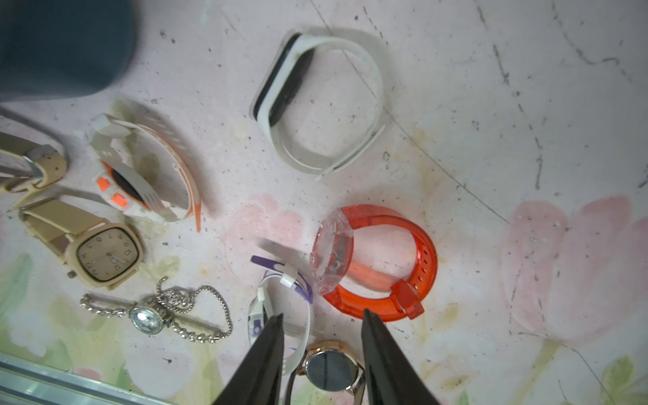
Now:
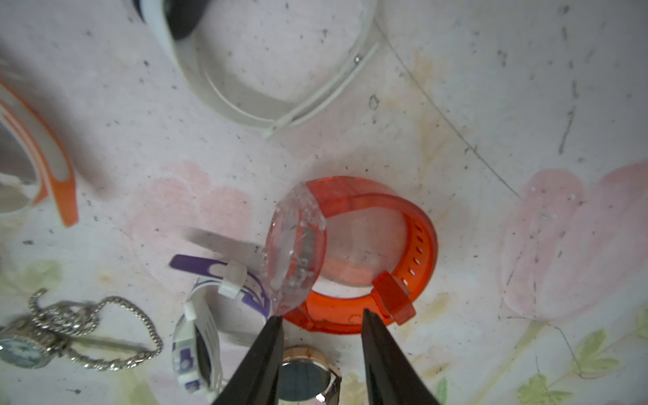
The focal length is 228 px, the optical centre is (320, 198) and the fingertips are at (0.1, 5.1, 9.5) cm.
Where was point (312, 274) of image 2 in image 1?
[344, 264]
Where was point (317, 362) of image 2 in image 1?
[348, 354]
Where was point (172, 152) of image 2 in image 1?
[257, 188]
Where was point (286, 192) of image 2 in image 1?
[327, 215]
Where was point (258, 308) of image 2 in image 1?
[305, 297]
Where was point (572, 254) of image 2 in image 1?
[571, 275]
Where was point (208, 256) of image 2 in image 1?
[272, 258]
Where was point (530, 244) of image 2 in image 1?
[526, 263]
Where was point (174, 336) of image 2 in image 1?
[247, 313]
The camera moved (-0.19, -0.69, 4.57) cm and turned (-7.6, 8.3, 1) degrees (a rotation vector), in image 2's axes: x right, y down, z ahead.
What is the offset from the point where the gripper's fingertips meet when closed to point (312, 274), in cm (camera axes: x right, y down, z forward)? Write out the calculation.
Match in image 1: (344, 264)
Lens distortion: small
Without the rotation = (344, 264) rotated by (7.6, -8.3, -1) degrees = (311, 232)
Shift in y = 232 - 274 = -42 px
Pixels from centre = 232 - 198 = 34 px
Depth = (focal length * move down - pixels from centre * move ahead) / shift = (228 * (-0.69) - 34 * 4.57) / (-42) = (-157.32 - 155.38) / (-42) = -312.7 / (-42) = 7.4 cm
Right of the camera ~ -0.3 cm
Down from the camera ~ 2.3 cm
From the fingertips = (right, down, depth) - fingertips = (-0.3, 2.3, 7.4) - (0.1, 5.1, 9.5) = (-0.4, -2.8, -2.1) cm
Would closing now pinch that exact spot? no
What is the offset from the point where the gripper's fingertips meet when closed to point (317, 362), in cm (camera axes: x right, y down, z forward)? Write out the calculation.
Match in image 1: (348, 354)
Lens distortion: small
Without the rotation = (348, 354) rotated by (7.6, -8.3, -1) degrees = (316, 312)
Shift in y = 312 - 362 = -50 px
Pixels from centre = 312 - 198 = 114 px
Depth = (focal length * move down - pixels from centre * move ahead) / shift = (228 * (-0.69) - 114 * 4.57) / (-50) = (-157.32 - 520.98) / (-50) = -678.3 / (-50) = 13.6 cm
Right of the camera ~ -0.2 cm
Down from the camera ~ 9.2 cm
From the fingertips = (right, down, depth) - fingertips = (-0.2, 9.2, 13.6) - (0.1, 5.1, 9.5) = (-0.3, 4.1, 4.1) cm
Would closing now pinch that exact spot? no
